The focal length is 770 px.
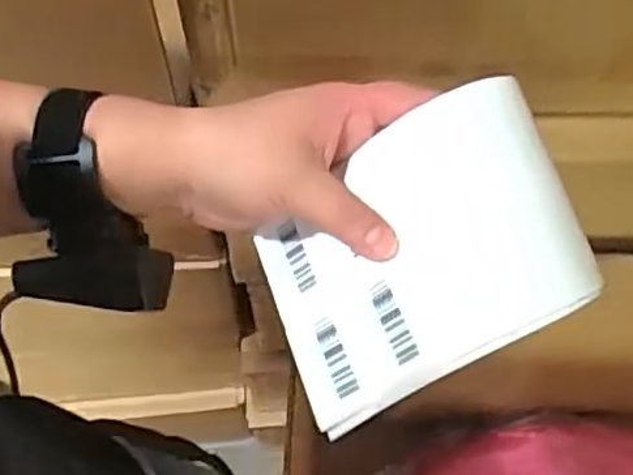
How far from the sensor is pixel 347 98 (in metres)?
0.329

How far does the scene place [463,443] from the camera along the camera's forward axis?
0.957 meters

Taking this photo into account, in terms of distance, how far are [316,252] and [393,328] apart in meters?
0.055

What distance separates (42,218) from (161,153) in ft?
0.222

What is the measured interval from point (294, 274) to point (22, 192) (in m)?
0.125

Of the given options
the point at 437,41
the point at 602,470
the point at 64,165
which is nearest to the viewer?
the point at 64,165

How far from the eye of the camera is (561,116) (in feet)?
1.854

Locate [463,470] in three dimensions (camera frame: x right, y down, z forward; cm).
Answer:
(18.2, 28.8, 93.9)

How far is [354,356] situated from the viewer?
1.079 feet

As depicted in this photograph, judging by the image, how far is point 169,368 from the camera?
101.8 centimetres

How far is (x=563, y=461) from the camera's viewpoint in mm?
924

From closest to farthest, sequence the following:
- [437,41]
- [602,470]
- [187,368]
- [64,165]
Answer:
[64,165]
[437,41]
[602,470]
[187,368]

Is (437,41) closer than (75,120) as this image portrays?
No

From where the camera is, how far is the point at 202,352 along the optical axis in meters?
0.992

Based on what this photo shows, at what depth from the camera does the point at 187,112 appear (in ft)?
1.116

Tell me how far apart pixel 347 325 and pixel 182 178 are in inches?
3.81

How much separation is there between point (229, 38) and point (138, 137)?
0.548ft

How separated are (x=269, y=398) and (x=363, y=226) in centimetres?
83.3

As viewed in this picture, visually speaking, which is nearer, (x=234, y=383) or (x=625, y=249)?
(x=625, y=249)

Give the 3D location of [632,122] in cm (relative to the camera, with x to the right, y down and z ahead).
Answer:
(23.6, -8.7, 56.3)

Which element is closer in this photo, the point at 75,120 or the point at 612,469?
the point at 75,120

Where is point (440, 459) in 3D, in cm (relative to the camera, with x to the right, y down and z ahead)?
(15.6, 27.9, 95.7)

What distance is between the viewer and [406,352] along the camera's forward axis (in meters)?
0.314
